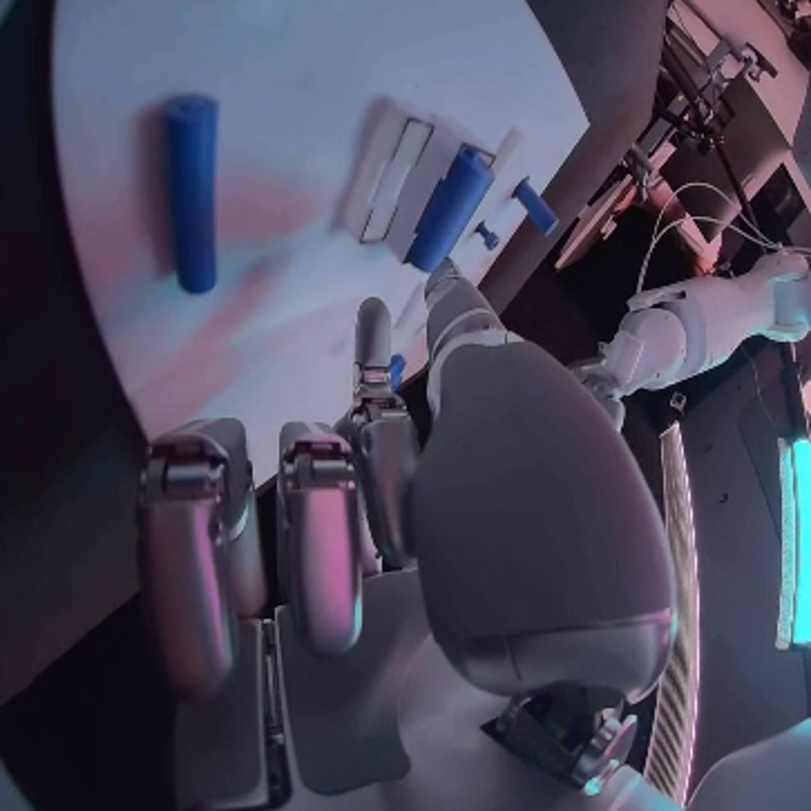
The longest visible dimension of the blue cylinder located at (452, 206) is 6.2 centimeters.
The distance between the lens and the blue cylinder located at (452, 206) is 14.4 centimeters.
